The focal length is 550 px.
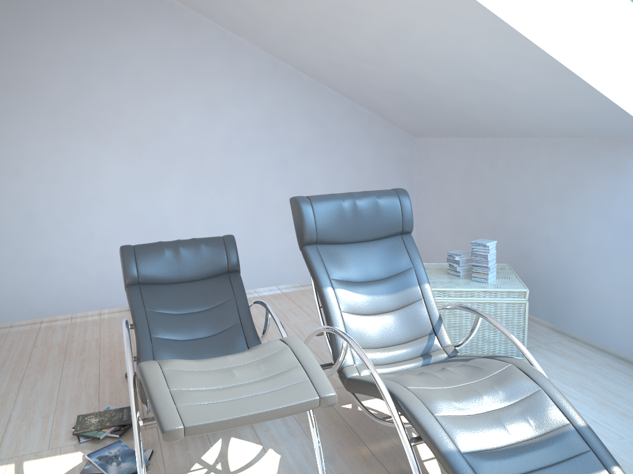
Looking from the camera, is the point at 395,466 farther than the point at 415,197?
No

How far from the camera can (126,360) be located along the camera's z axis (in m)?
2.56

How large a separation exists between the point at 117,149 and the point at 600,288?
4.12 meters

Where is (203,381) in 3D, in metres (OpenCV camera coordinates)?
(-0.44, 0.56, 2.12)

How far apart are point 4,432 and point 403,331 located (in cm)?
234

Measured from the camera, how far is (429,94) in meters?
4.42

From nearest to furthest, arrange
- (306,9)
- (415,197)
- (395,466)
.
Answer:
1. (395,466)
2. (306,9)
3. (415,197)

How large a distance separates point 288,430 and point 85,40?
3.71 meters

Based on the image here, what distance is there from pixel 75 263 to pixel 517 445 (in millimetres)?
4164

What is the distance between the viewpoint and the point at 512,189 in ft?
15.3

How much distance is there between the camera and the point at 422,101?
4670mm

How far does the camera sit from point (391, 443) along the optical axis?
2875 millimetres

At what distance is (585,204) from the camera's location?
155 inches

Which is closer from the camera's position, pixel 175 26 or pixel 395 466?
pixel 395 466

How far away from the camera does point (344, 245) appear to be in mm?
3243

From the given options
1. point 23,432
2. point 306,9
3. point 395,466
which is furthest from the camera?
point 306,9

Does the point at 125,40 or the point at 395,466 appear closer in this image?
the point at 395,466

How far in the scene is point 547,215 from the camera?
4303 millimetres

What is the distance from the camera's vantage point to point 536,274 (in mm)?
4483

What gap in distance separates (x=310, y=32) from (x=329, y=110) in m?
1.42

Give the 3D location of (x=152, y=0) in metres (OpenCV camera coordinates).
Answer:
(-1.44, -2.09, 4.84)

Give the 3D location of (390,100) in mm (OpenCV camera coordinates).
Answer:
(682, -1259, 5063)

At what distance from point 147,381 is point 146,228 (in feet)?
10.7
